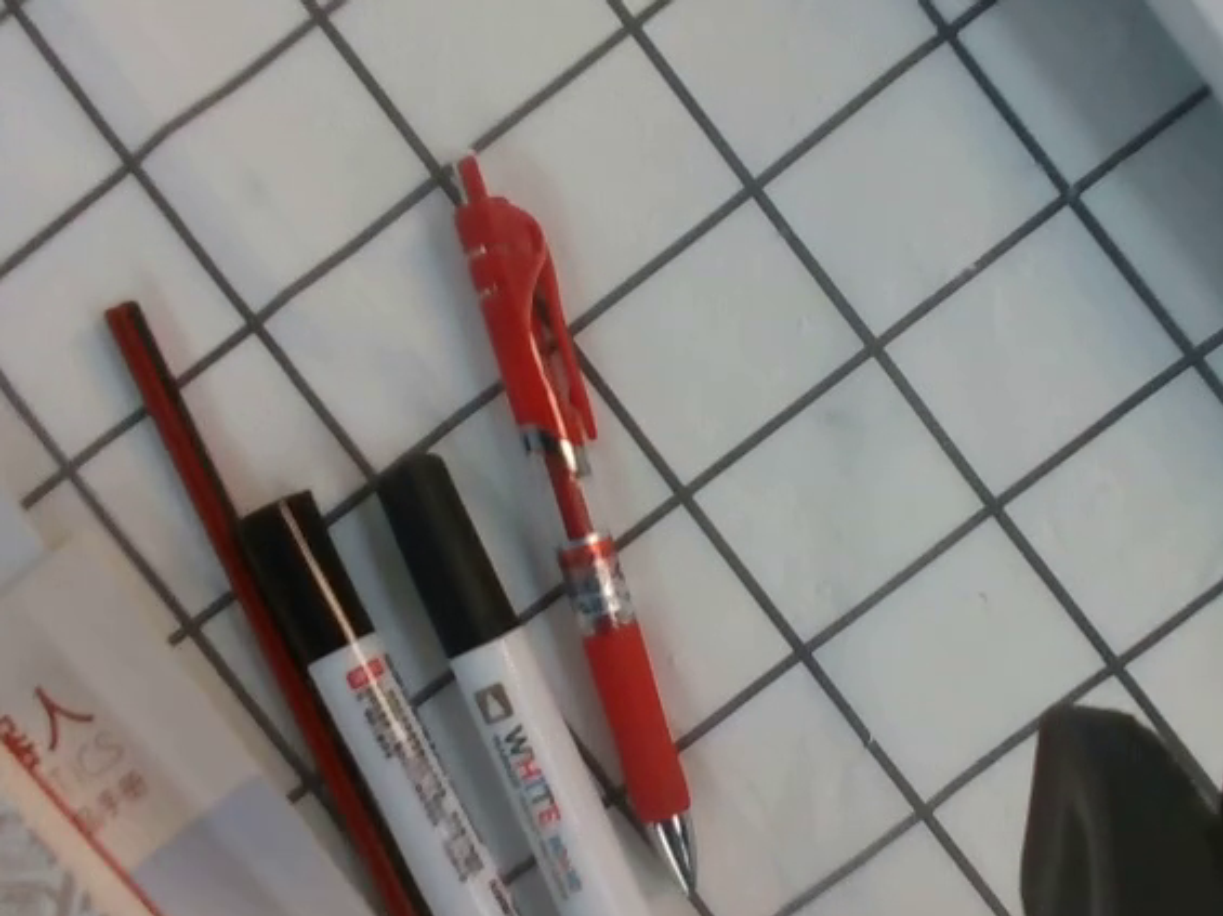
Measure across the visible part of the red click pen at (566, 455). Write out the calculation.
Real span ≈ 14.4 cm
Endpoints: (488, 190), (696, 894)
Apparent span = √((696 - 488)² + (894 - 190)²) = 734 px
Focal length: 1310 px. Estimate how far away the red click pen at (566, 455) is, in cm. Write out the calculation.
Distance from the camera = focal length · real span / apparent span = 1310 · 14.4 / 734 = 25.7 cm
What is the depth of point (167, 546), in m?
0.27
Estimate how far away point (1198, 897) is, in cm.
8.1
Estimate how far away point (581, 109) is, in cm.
26.0
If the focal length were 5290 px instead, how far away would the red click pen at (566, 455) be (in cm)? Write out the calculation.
Distance from the camera = focal length · real span / apparent span = 5290 · 14.4 / 734 = 103.8 cm
